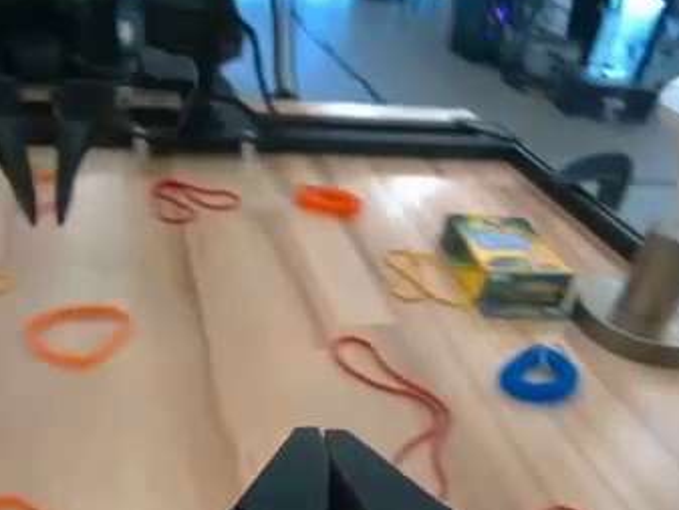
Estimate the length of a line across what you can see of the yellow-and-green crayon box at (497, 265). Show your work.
True size: about 8.9 cm
Edges: (450, 263), (571, 270)
Apparent size = sqrt((571 - 450)^2 + (270 - 263)^2) = 121 px
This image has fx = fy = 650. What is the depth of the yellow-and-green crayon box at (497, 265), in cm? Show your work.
Depth = focal length * true size / apparent size = 650 * 8.9 / 121 = 47.8 cm
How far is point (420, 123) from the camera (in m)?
0.78
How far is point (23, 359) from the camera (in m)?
0.38
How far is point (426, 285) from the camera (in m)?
0.51
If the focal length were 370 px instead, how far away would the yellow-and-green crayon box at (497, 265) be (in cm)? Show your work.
Depth = focal length * true size / apparent size = 370 * 8.9 / 121 = 27.2 cm
